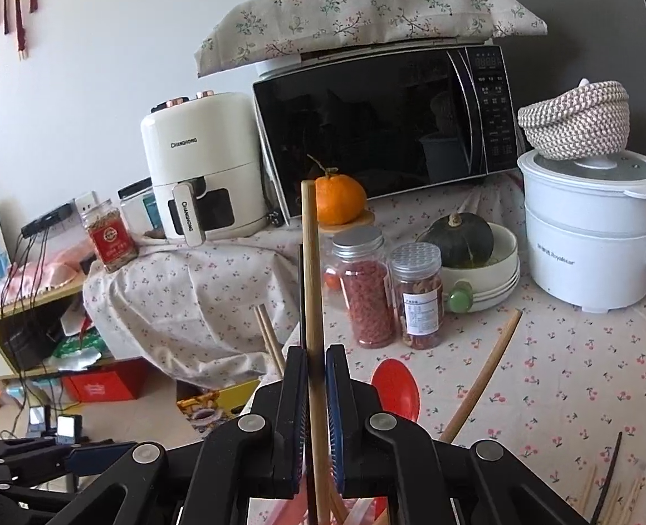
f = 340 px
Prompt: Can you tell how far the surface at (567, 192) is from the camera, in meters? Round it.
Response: About 0.32 meters

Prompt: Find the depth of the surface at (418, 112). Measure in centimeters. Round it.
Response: About 52 centimeters

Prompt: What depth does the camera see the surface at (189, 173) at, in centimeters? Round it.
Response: About 59 centimeters

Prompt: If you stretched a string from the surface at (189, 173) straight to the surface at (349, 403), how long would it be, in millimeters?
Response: About 601 millimeters

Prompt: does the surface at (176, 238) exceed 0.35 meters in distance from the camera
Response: Yes

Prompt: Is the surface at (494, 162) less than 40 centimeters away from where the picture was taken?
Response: No

